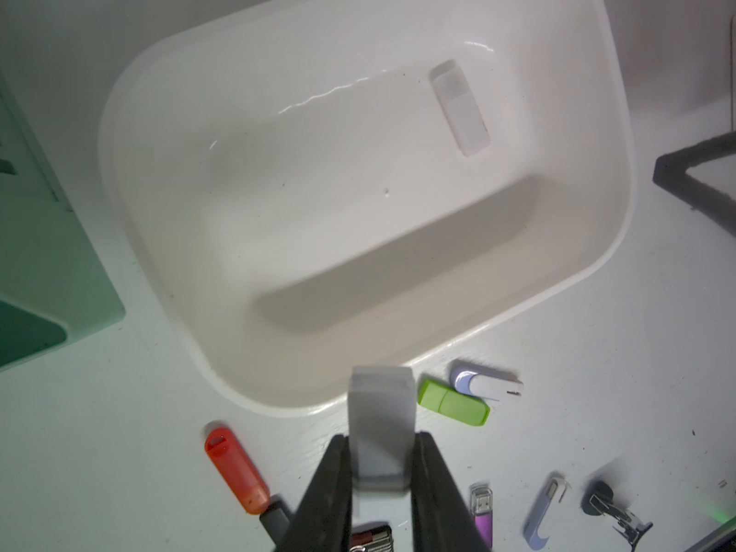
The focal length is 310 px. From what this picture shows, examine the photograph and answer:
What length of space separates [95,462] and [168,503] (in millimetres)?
51

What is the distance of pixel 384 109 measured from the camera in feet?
0.643

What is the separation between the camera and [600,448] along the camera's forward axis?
259mm

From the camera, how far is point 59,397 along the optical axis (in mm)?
199

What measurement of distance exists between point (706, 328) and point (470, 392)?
226mm

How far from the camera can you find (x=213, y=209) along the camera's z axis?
0.636 ft

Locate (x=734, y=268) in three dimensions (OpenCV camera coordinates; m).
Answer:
(0.321, -0.006, 0.250)

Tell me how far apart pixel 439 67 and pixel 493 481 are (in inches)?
11.60

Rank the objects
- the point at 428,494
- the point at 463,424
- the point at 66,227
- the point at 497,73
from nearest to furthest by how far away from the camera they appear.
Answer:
the point at 428,494, the point at 66,227, the point at 497,73, the point at 463,424

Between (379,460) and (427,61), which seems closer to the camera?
(379,460)

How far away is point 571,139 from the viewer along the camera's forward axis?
192 millimetres

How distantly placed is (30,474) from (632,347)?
1.432 ft

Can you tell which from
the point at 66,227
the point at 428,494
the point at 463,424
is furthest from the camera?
the point at 463,424

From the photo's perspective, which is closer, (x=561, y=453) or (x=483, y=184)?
(x=483, y=184)

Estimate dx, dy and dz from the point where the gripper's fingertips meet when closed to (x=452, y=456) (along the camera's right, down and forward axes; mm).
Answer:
(61, 83, 145)

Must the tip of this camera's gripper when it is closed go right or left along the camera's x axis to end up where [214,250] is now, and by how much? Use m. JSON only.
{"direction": "left", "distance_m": 0.100}

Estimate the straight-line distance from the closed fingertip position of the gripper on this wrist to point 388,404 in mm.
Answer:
24

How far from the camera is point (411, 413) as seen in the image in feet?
0.265

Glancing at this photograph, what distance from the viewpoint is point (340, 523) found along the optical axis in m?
0.067

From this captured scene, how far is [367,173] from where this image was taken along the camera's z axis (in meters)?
0.201

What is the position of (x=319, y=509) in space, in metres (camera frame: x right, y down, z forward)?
(-0.010, 0.046, 0.066)

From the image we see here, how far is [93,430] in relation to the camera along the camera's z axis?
0.205m

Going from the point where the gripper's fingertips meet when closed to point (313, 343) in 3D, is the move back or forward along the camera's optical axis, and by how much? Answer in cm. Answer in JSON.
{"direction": "forward", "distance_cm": 11.8}

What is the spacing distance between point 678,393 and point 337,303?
31.4cm

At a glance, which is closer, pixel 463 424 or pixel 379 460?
pixel 379 460

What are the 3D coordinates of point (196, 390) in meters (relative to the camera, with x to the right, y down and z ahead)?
(-0.111, 0.070, 0.210)

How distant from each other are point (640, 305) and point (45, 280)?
1.266 ft
